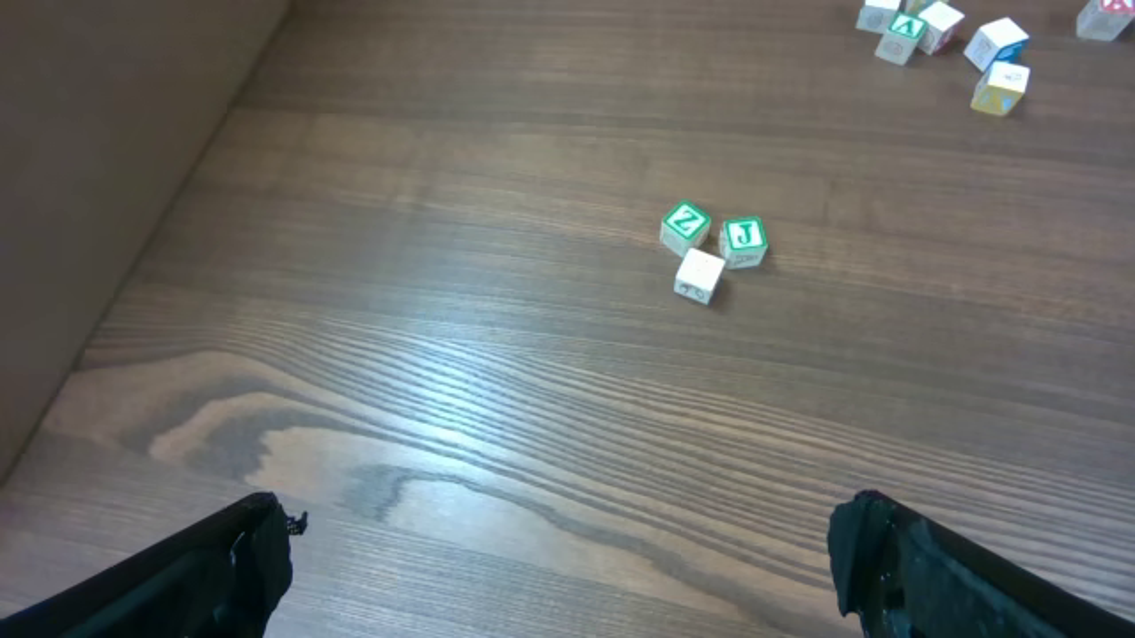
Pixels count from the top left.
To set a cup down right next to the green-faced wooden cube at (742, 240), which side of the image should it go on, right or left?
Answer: right
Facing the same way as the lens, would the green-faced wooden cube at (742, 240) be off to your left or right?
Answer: right
